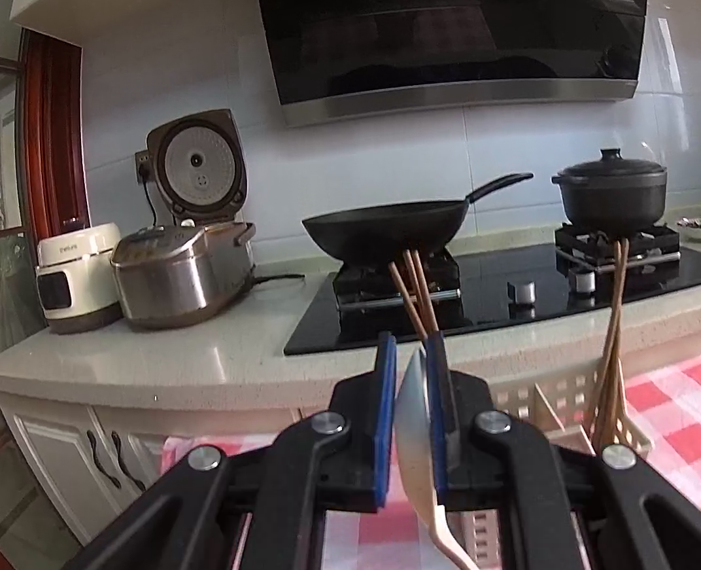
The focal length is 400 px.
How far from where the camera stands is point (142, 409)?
21.45 inches

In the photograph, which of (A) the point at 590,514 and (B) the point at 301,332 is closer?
(A) the point at 590,514

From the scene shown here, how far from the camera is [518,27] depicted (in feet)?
2.302

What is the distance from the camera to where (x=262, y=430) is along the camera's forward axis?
0.526 metres

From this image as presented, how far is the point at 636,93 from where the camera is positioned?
0.853 metres

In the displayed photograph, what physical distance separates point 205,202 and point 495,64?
78.1 centimetres

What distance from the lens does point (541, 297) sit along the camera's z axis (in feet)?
1.917

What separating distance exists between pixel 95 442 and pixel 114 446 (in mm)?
46

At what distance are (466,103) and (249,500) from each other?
0.951 meters

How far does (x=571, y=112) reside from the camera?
0.897m

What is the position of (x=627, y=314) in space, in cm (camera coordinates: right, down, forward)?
(37.2, 4.9, 45.6)

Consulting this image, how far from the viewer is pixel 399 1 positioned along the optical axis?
26.90 inches

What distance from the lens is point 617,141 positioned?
0.901 metres

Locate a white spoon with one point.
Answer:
[420,444]

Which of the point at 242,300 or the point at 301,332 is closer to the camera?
the point at 301,332

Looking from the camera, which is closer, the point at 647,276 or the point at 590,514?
the point at 590,514

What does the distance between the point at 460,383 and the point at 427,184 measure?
0.950 metres

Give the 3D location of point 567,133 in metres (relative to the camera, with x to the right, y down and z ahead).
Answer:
(0.574, -0.402, 0.914)
